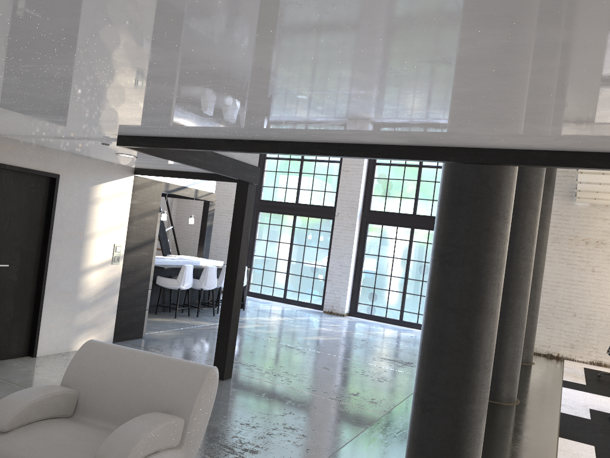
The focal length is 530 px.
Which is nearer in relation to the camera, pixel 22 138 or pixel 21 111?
pixel 21 111

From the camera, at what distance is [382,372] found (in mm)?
7164

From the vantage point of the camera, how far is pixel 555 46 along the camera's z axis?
57.9 inches

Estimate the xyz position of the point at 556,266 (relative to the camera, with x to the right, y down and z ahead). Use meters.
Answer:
(4.87, 0.58, 10.24)

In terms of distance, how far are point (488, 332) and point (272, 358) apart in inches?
158

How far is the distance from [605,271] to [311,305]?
20.6 ft

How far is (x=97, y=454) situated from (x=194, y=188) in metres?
8.61

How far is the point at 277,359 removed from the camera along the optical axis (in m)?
7.11

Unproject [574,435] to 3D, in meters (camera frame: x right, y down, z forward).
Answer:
(2.78, 2.04, 5.45)

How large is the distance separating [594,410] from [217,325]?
5.68 meters

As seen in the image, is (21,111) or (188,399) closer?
(188,399)

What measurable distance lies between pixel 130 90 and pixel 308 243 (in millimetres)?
10471

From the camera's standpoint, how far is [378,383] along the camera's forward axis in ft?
21.4

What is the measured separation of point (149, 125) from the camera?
355 cm

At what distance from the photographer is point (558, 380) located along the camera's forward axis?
8.09m

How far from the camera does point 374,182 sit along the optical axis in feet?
40.5

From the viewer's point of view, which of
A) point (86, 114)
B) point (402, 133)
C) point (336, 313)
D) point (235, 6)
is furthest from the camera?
point (336, 313)

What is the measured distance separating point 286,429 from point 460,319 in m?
1.91

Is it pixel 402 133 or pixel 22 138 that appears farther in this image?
pixel 22 138

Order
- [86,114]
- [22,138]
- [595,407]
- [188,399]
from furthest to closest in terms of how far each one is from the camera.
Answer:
[595,407] > [22,138] > [86,114] > [188,399]

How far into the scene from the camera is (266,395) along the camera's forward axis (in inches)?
216

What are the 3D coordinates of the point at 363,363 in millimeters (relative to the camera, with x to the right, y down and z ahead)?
(840, 1805, 7558)

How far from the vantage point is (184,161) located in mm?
4817
